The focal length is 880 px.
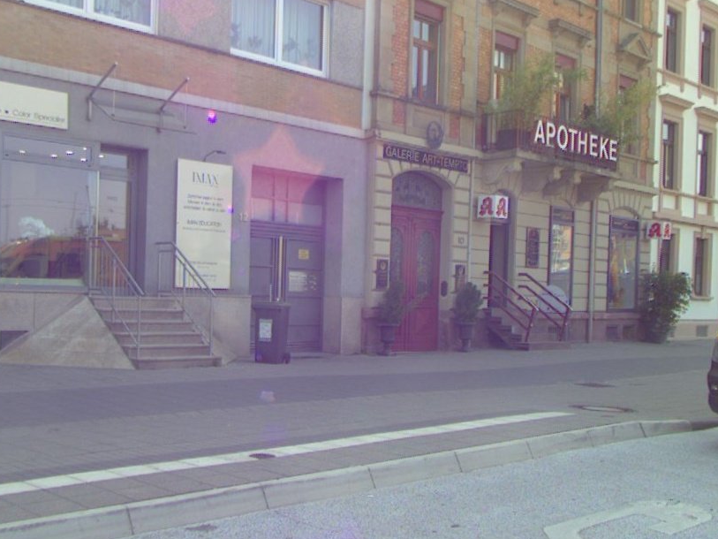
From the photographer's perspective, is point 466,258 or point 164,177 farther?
point 466,258

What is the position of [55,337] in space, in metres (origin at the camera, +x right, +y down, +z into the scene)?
(-4.64, 1.00, 12.90)

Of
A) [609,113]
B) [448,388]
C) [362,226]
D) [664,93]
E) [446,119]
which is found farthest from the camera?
[664,93]

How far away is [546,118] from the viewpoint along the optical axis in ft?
71.7

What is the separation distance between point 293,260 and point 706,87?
19003 mm

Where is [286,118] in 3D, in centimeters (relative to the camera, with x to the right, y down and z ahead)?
(-143, -283, 1721)

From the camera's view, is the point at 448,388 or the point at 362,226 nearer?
the point at 448,388

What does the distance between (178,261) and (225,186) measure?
5.70ft

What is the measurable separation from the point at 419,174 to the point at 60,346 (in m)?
10.1

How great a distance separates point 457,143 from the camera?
67.8ft

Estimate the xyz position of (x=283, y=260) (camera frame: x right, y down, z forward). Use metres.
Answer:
(-1.57, -0.19, 17.91)

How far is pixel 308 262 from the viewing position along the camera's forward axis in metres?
18.4

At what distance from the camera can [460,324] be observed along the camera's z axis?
21055 millimetres

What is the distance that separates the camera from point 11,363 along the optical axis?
1226 cm

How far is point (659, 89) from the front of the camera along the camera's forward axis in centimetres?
2459

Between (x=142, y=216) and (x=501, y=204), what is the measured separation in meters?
9.54

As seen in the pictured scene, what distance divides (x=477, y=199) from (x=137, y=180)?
9.40m

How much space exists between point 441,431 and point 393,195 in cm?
1205

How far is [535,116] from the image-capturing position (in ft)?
70.8

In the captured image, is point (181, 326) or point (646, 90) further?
point (646, 90)

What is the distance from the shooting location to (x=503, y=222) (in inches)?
919

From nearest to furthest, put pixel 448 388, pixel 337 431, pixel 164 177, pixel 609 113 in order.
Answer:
1. pixel 337 431
2. pixel 448 388
3. pixel 164 177
4. pixel 609 113

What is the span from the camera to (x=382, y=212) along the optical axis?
19006 mm
